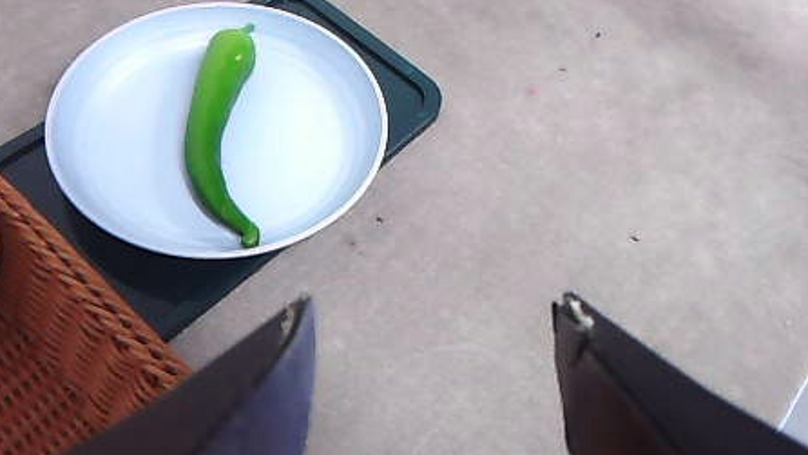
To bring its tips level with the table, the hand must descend 31 cm.
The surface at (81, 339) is 4 cm above the table.
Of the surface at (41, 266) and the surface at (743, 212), the surface at (41, 266) is higher.
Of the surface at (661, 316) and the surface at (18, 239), the surface at (18, 239) is higher.
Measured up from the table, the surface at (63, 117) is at 3 cm.
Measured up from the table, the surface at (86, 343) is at 4 cm.
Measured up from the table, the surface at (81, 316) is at 5 cm.
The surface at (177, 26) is 2 cm above the table.
